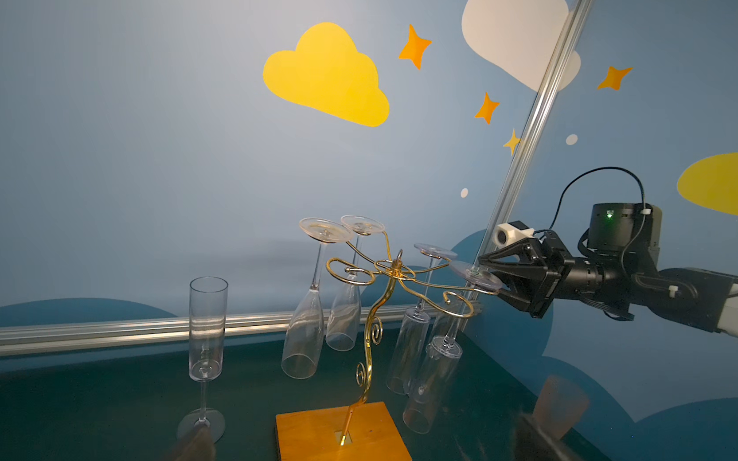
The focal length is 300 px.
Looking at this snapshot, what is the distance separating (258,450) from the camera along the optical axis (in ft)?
1.385

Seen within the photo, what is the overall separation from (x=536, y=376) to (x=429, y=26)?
0.808 metres

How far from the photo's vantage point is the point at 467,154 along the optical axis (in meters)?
0.764

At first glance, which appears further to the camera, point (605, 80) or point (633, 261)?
point (605, 80)

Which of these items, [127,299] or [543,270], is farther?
[127,299]

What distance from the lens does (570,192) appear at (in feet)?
2.457

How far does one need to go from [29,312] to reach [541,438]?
69.0 cm

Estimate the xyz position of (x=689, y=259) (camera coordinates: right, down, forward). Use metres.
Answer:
(0.598, 0.051, 0.571)

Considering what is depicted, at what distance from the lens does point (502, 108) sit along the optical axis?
76.5 centimetres

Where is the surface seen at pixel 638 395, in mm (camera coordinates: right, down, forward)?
(558, 321, 607)

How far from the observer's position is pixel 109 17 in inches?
15.27

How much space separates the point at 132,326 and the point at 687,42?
1133 millimetres

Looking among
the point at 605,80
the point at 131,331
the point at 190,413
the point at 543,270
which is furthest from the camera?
the point at 605,80

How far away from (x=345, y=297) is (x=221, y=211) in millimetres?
273

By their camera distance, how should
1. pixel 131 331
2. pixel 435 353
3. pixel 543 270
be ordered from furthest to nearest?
1. pixel 131 331
2. pixel 435 353
3. pixel 543 270

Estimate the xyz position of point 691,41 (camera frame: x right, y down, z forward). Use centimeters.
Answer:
(60.1, -32.9, 60.9)

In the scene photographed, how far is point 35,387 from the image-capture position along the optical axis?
0.416 m

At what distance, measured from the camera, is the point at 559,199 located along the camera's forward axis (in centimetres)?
76.5

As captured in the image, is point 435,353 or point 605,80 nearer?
point 435,353

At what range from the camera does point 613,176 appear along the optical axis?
26.82 inches

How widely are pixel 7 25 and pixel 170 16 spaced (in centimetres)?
16.6

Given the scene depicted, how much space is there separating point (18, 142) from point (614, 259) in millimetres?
754

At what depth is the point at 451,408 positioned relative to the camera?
0.609 m
